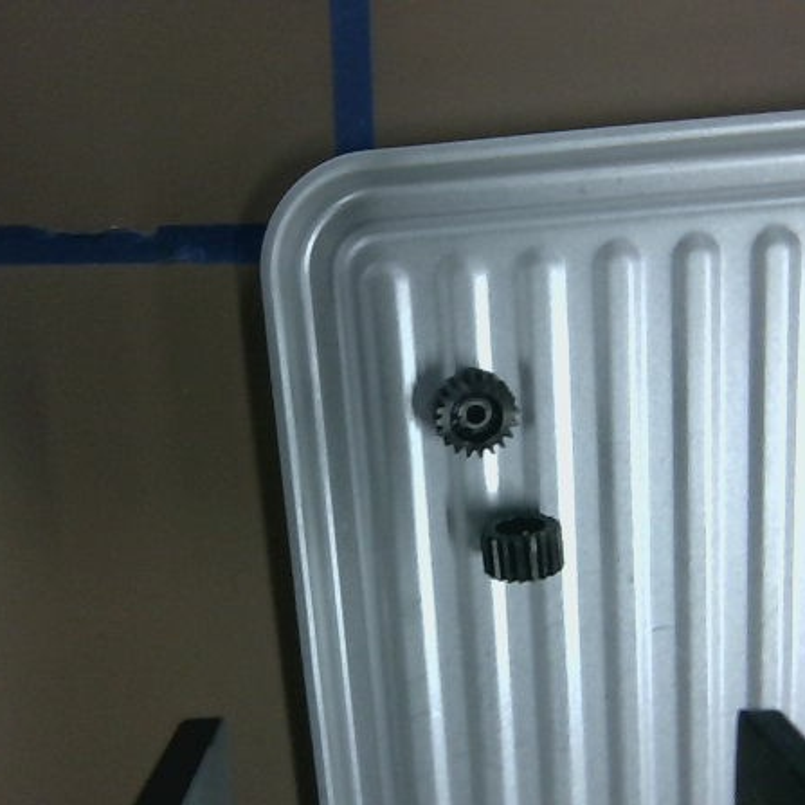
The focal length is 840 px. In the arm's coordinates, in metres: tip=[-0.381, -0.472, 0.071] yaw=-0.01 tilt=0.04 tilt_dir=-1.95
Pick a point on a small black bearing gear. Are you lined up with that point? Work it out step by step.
Small black bearing gear: at (476, 409)
Spot straight below the gripper: (460, 597)
Gap right in the image ≈ 0.004 m
Gap up in the image ≈ 0.054 m
Image right, in the arm's axes = (cos(yaw), sin(yaw)) = (cos(-0.01), sin(-0.01)) = (1.000, -0.010)
Image up, in the arm's axes = (-sin(yaw), cos(yaw)) = (0.010, 1.000)
Move = gap right × image right + gap up × image up = 0.004 × (1.000, -0.010) + 0.054 × (0.010, 1.000) = (0.005, 0.054) m
Goal = tip + move = (-0.381, -0.472) + (0.005, 0.054) = (-0.376, -0.418) m
Distance to move = √(0.005² + 0.054²) = 0.054 m
Lined up (within 0.02 m)? 0.054 ≥ 0.02, so no
